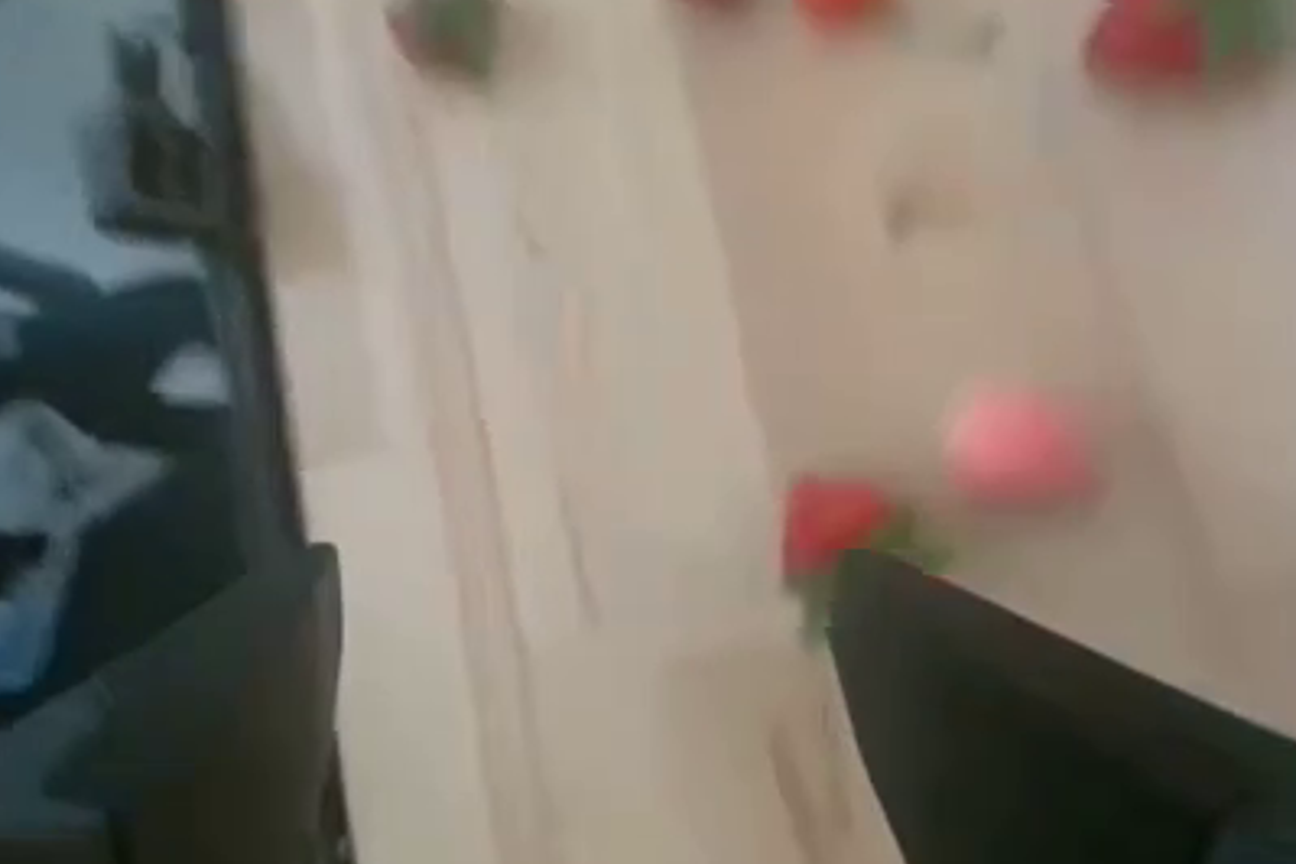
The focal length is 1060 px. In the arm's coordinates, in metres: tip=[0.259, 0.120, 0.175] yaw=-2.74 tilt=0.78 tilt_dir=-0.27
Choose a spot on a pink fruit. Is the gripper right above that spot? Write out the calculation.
Pink fruit: at (1021, 466)
Going straight down, the gripper lands at: (1014, 566)
Gap right in the image ≈ 0.008 m
Gap up in the image ≈ 0.022 m
Image right, in the arm's axes = (cos(yaw), sin(yaw)) = (cos(-2.74), sin(-2.74)) = (-0.920, -0.391)
Image up, in the arm's axes = (-sin(yaw), cos(yaw)) = (0.391, -0.920)
Move = gap right × image right + gap up × image up = 0.008 × (-0.920, -0.391) + 0.022 × (0.391, -0.920) = (0.001, -0.023) m
New position = tip + move = (0.259, 0.120) + (0.001, -0.023) = (0.260, 0.097) m
Length of the move = √(0.001² + (-0.023)²) = 0.023 m
Lined up (within 0.02 m)? 0.023 ≥ 0.02, so no
